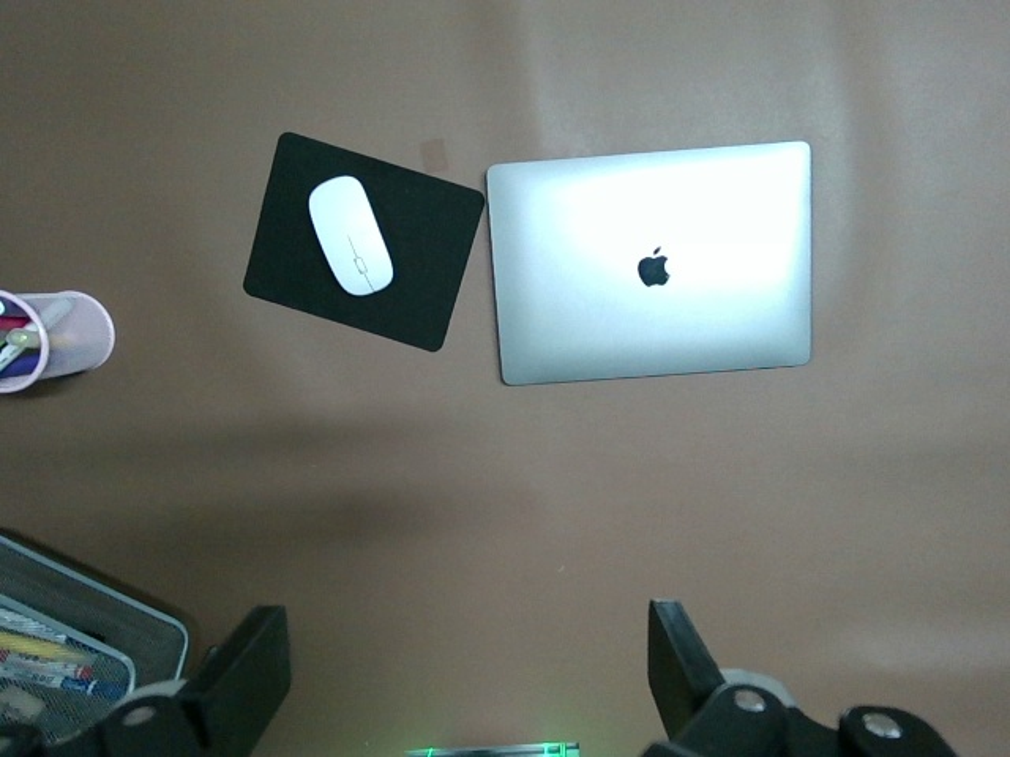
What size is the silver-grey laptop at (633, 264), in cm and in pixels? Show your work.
True size ≈ 30.2 cm
Edges: (495, 275), (810, 252)
Apparent size = √((810 - 495)² + (275 - 252)²) = 316 px
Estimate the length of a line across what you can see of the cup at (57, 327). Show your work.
True size ≈ 8.0 cm
Edges: (57, 294), (57, 376)
Apparent size = 376 - 294 = 82 px
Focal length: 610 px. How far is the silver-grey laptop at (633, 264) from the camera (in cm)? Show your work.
Depth = focal length × true size / apparent size = 610 × 30.2 / 316 = 58.3 cm
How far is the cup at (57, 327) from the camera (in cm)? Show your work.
Depth = focal length × true size / apparent size = 610 × 8.0 / 82 = 59.5 cm
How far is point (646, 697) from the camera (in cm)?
66.7
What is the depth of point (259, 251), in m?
0.601
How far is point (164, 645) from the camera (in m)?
0.622
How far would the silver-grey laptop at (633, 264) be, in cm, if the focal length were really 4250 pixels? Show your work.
Depth = focal length × true size / apparent size = 4250 × 30.2 / 316 = 406.2 cm
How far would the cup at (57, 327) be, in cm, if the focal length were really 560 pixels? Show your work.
Depth = focal length × true size / apparent size = 560 × 8.0 / 82 = 54.6 cm
